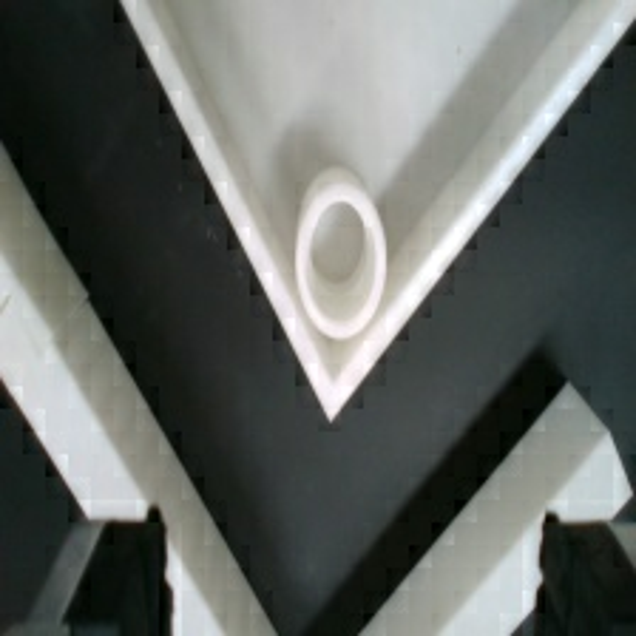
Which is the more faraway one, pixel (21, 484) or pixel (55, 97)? pixel (21, 484)
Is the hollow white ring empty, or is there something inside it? It looks empty.
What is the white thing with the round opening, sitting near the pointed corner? It looks like a short, hollow white tube or ring.
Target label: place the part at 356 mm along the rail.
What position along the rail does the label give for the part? The label gives 356 mm along the rail.
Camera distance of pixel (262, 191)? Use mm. 178 millimeters
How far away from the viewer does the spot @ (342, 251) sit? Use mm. 181 millimeters
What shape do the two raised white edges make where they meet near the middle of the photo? They meet in a pointed V shape.
